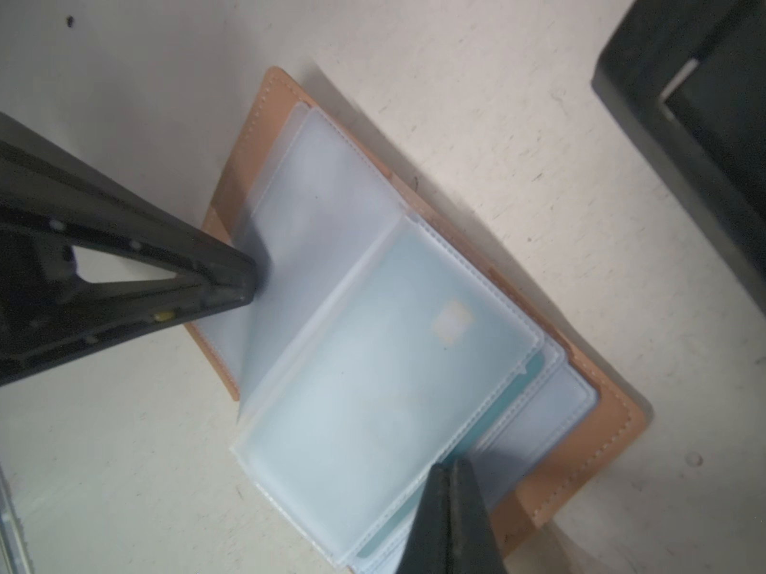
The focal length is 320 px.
1. Width across the teal card, please. (in m) No need to be exact.
Maybe 0.05 m.
2. How far from the camera would you say the pale chip is? (in m) No need to be exact.
Maybe 0.09 m.
3. Let me know the length of the teal card. (in m) No need to be exact.
0.10 m, roughly.
4. what is distance of the teal card to the camera
(in m) No need to be exact.
The teal card sits about 0.10 m away.
